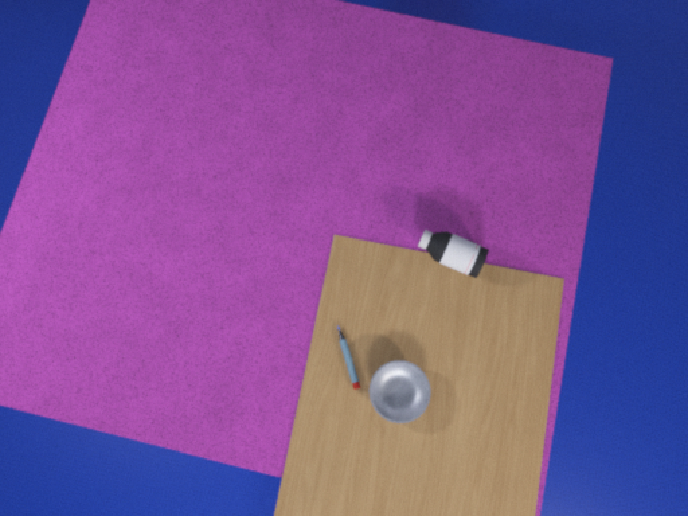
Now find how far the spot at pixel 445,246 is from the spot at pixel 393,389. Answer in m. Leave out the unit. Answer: 0.244
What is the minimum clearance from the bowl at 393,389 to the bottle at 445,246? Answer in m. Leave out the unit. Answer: 0.170
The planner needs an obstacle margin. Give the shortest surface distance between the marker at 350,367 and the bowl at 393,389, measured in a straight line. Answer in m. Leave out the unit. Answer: 0.020
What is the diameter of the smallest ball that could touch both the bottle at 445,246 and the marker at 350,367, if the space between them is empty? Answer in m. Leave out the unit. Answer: 0.186
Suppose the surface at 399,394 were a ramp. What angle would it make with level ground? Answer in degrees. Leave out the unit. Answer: 0
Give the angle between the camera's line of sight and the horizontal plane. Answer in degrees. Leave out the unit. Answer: 76
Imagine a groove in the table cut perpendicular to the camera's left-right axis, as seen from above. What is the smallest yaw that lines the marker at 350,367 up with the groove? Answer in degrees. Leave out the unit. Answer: 16
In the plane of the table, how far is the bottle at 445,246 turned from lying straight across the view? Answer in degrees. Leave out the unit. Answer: 24
